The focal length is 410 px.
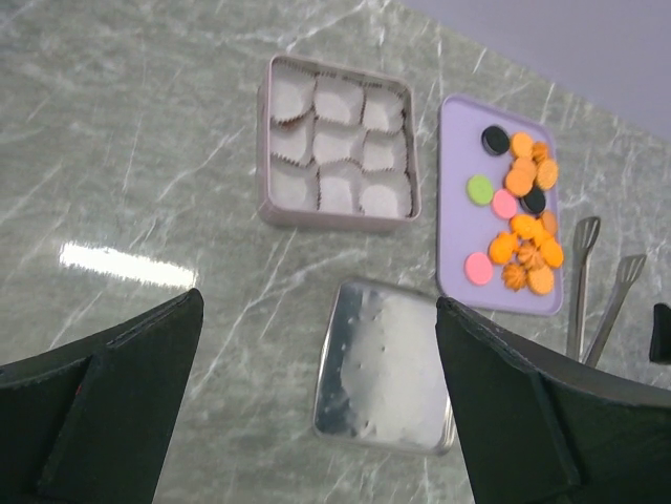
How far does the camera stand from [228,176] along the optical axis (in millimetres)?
458

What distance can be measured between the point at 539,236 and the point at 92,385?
623 millimetres

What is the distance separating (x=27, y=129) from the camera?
1.285ft

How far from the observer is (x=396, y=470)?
469 millimetres

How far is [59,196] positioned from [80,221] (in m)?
0.030

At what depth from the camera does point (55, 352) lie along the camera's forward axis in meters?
0.089

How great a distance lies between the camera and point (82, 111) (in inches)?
16.26

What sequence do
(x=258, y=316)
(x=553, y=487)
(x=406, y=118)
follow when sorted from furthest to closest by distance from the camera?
(x=406, y=118) > (x=258, y=316) > (x=553, y=487)

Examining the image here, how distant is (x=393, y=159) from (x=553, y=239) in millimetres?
282

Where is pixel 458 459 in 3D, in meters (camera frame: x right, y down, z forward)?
(0.154, 0.252, 0.502)

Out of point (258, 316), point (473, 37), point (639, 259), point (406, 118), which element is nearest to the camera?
point (258, 316)

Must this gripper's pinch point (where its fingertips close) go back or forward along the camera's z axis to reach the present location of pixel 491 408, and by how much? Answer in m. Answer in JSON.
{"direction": "back", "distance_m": 0.052}

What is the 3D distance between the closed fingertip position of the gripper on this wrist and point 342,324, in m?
0.333

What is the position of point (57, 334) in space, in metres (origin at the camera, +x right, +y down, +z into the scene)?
(-0.253, 0.073, 0.370)

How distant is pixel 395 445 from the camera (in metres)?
0.473

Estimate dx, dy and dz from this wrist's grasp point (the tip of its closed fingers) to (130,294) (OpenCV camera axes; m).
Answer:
(-0.193, 0.021, 0.250)

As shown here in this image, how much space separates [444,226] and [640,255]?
421 mm

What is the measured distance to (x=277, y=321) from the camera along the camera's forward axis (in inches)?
17.68

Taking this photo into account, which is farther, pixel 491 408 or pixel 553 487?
pixel 491 408

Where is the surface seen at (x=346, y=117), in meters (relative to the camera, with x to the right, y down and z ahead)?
(0.016, -0.171, 0.512)

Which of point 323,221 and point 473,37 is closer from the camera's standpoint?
point 323,221

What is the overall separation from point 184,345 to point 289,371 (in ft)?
1.071

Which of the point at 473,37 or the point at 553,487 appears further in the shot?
the point at 473,37

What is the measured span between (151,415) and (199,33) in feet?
1.603

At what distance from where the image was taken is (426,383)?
0.503m

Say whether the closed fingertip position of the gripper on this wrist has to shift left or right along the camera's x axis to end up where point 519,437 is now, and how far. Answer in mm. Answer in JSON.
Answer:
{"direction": "right", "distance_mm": 44}

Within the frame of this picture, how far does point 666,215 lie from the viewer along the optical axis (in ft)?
2.508
